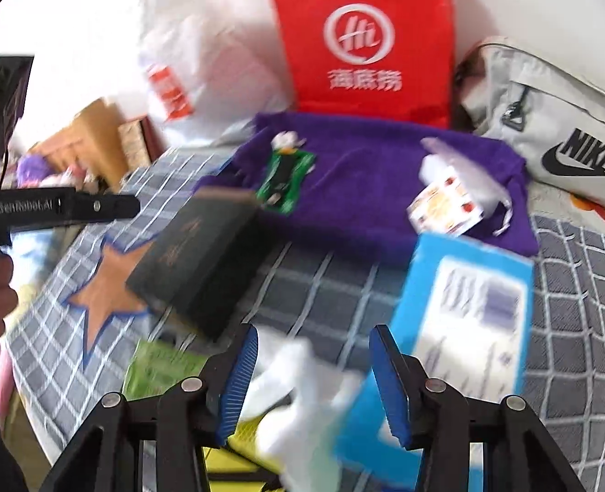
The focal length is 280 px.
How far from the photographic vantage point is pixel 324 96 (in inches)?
14.40

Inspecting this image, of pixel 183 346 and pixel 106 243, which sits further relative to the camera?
pixel 106 243

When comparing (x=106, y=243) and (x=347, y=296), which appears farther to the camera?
(x=106, y=243)

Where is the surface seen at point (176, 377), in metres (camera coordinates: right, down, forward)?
(-0.093, 0.095, 0.174)

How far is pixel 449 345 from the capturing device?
129 millimetres

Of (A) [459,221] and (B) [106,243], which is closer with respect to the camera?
(A) [459,221]

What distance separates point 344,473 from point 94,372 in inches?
10.14

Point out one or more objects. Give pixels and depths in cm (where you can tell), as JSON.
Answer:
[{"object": "yellow cube", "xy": [244, 488], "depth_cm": 12.9}, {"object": "blue box", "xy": [459, 314], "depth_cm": 13.8}, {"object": "white crumpled plastic bag", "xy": [304, 401]}, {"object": "towel", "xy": [377, 177], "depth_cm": 31.0}]

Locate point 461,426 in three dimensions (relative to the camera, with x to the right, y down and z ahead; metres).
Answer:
(0.040, 0.046, 0.052)

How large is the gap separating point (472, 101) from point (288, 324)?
0.355m

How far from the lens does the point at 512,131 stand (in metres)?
0.258

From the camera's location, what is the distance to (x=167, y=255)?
208mm

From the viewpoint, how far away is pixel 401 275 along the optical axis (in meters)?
0.228

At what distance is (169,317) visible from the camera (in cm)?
21.0

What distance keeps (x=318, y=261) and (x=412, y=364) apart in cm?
17.3

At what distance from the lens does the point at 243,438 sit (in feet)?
0.475

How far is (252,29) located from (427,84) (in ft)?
1.126

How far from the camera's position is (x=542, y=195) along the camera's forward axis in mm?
258
